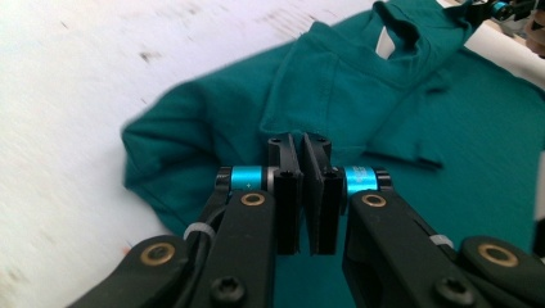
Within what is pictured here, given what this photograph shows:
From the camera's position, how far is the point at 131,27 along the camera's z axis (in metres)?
0.21

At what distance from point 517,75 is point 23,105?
46.8 cm

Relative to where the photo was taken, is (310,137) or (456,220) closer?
(310,137)

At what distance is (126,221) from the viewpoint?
0.406ft

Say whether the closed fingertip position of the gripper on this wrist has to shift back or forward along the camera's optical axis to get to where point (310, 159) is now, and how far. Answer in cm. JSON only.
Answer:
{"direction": "back", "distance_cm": 2.0}

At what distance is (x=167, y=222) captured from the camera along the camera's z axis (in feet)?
0.37

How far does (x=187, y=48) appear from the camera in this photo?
0.682 feet

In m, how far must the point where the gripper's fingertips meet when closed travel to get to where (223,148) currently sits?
0.04

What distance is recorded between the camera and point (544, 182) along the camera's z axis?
0.703 ft

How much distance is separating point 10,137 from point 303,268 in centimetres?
15.1

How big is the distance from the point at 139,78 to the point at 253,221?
0.498ft

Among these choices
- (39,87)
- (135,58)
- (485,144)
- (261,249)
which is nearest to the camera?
(261,249)

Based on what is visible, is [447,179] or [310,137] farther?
[447,179]

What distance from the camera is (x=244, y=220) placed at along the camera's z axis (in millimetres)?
66

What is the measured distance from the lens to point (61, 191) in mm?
124

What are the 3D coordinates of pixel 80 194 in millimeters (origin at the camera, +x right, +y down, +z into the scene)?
(-87, 18, 125)

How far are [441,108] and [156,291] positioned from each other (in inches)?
10.44

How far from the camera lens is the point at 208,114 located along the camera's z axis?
0.440ft

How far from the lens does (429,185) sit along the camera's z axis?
0.18 metres

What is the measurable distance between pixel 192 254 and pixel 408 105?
0.721 ft

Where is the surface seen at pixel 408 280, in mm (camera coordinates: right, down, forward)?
(24, 22, 49)

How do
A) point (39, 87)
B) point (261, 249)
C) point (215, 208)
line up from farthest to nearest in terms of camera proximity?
point (39, 87), point (215, 208), point (261, 249)

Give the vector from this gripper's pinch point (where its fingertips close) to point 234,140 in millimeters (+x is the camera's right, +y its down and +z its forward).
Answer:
(-28, -14, 25)

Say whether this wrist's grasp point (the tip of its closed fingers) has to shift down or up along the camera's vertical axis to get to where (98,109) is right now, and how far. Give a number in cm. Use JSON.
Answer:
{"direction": "up", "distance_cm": 3.2}

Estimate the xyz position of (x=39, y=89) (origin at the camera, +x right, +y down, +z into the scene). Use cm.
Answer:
(-12.9, -3.6, 15.3)

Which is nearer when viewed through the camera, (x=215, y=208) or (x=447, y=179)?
(x=215, y=208)

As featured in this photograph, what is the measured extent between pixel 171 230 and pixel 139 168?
3.2 cm
